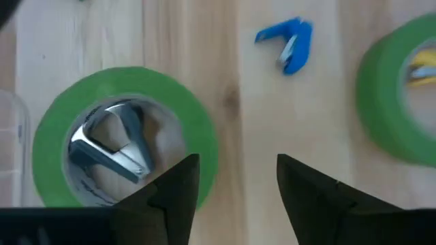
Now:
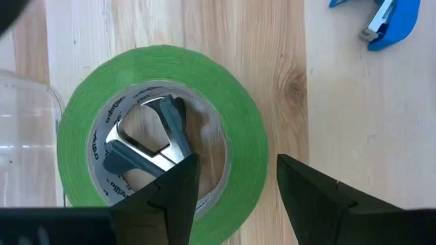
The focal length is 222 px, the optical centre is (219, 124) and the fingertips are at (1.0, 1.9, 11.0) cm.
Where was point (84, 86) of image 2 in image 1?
[64, 96]
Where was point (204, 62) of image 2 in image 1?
[167, 80]
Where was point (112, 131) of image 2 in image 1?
[78, 132]
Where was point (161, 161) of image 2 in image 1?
[120, 158]
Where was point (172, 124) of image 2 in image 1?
[132, 125]
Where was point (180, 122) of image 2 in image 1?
[138, 126]
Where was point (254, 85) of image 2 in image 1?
[200, 98]
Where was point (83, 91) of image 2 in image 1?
[63, 100]
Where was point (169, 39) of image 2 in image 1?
[132, 60]
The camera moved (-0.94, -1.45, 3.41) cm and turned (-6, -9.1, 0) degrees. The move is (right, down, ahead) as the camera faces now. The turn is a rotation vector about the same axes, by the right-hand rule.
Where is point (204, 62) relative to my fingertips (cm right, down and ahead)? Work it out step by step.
Same point in image 1: (167, 80)
Lens distortion: small
Corrected for the turn = (167, 80) rotated by (6, 9.1, 0) degrees = (202, 57)
Parallax in y = 57 - 62 = -5 px, too small to triangulate
Depth ≈ 11.6 cm
Right of the camera = (x - centre x) × depth / focal length = (204 - 219) × 11.6 / 222 = -0.8 cm
Down from the camera = (y - centre y) × depth / focal length = (62 - 124) × 11.6 / 222 = -3.2 cm
From the fingertips = (right, down, depth) - fingertips = (-0.8, -3.2, 11.6) - (1.0, 1.9, 11.0) = (-1.8, -5.1, 0.6) cm
Between the fingers? no
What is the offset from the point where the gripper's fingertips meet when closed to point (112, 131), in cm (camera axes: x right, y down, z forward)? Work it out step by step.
Same point in image 1: (78, 132)
Lens distortion: small
Corrected for the turn = (78, 132) rotated by (6, 9.1, 0) degrees = (123, 109)
Parallax in y = 109 - 131 = -22 px
Pixels from centre = 109 - 124 = -15 px
Depth = (focal length × move down - pixels from centre × move ahead) / parallax = (222 × (-1.45) - (-15) × 3.41) / (-22) = (-321.9 - (-51.15)) / (-22) = -270.75 / (-22) = 12.3 cm
Right of the camera = (x - centre x) × depth / focal length = (112 - 219) × 12.3 / 222 = -5.9 cm
Down from the camera = (y - centre y) × depth / focal length = (131 - 124) × 12.3 / 222 = 0.4 cm
From the fingertips = (right, down, depth) - fingertips = (-5.9, 0.4, 12.3) - (1.0, 1.9, 11.0) = (-6.9, -1.5, 1.3) cm
Between the fingers? no
